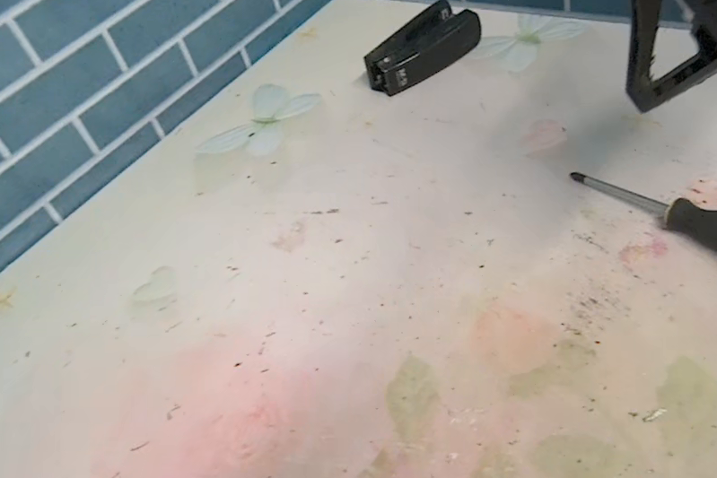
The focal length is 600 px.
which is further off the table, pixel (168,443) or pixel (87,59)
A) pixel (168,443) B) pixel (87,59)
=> B)
